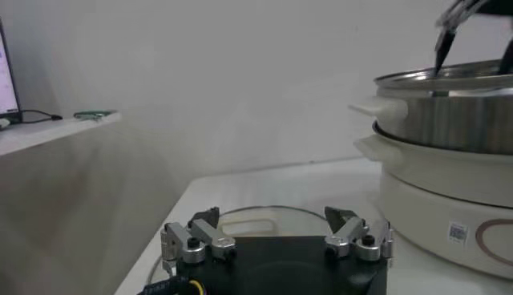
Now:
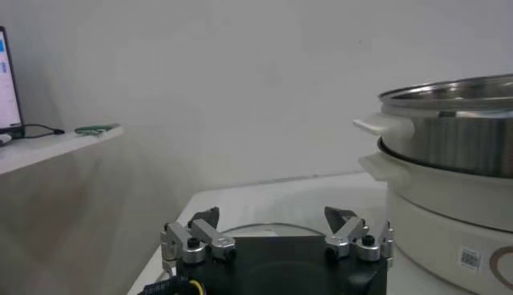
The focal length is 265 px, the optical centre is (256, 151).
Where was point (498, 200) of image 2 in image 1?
[485, 175]
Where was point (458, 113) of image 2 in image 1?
[450, 93]
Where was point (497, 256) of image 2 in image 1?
[483, 229]
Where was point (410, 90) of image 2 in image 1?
[406, 75]
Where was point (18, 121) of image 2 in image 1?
[15, 107]
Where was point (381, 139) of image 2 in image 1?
[376, 121]
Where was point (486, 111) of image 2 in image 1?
[477, 90]
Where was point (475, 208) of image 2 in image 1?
[464, 184]
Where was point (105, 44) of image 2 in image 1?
[101, 29]
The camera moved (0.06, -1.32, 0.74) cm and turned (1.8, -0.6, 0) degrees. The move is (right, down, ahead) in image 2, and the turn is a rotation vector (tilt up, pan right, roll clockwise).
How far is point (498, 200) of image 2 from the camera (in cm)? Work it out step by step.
Match in image 1: (485, 175)
Lens distortion: small
Corrected for the turn = (485, 175) rotated by (-1.8, 0.6, 0) degrees = (491, 184)
Shift in y = 184 − 200 = -16 px
Pixels from centre = 184 − 151 = 33 px
Depth = (focal length × move down − pixels from centre × move ahead) ÷ shift = (265 × (-1.32) − 33 × 0.74) ÷ (-16) = (-349.8 − 24.42) ÷ (-16) = -374.22 ÷ (-16) = 23.4 cm
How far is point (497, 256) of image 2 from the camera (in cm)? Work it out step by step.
Match in image 1: (483, 229)
Lens distortion: small
Corrected for the turn = (483, 229) rotated by (-1.8, 0.6, 0) degrees = (490, 239)
Shift in y = 239 − 256 = -17 px
Pixels from centre = 239 − 151 = 88 px
Depth = (focal length × move down − pixels from centre × move ahead) ÷ shift = (265 × (-1.32) − 88 × 0.74) ÷ (-17) = (-349.8 − 65.12) ÷ (-17) = -414.92 ÷ (-17) = 24.4 cm
